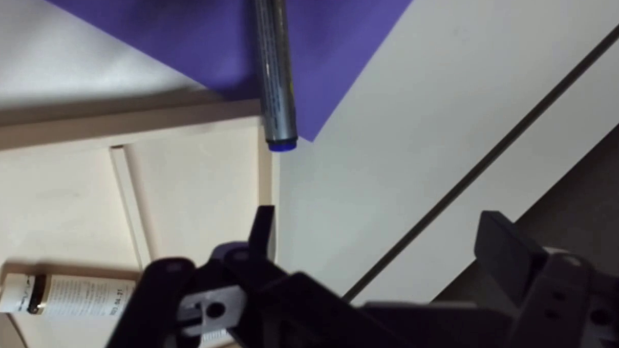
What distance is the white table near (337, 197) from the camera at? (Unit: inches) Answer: ~12.6 in
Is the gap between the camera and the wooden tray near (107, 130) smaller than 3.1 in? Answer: No
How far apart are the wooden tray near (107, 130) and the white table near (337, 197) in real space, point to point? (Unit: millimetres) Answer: ~185 mm
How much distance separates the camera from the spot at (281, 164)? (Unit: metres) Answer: ~0.275 m
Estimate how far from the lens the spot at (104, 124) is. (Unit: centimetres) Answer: ~19.7 cm
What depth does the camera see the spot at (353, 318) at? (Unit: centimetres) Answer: ~8.1 cm
